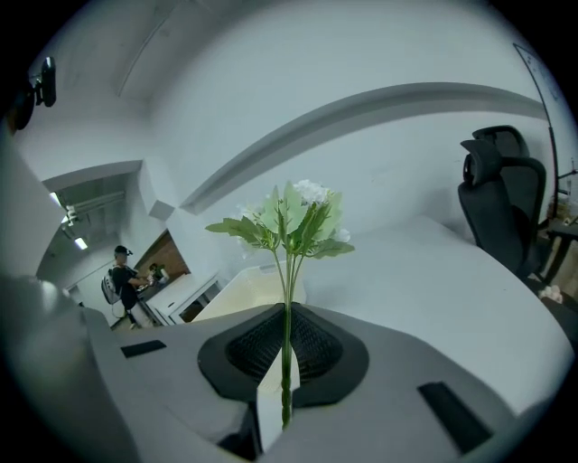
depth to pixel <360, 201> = 80.1 cm.
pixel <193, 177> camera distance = 97.0 cm.
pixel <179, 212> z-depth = 114.1 cm.
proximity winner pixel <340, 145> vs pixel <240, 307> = Pixel <240, 307>.
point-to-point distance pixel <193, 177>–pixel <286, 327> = 130.2 cm.
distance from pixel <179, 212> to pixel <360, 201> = 158.1 cm.
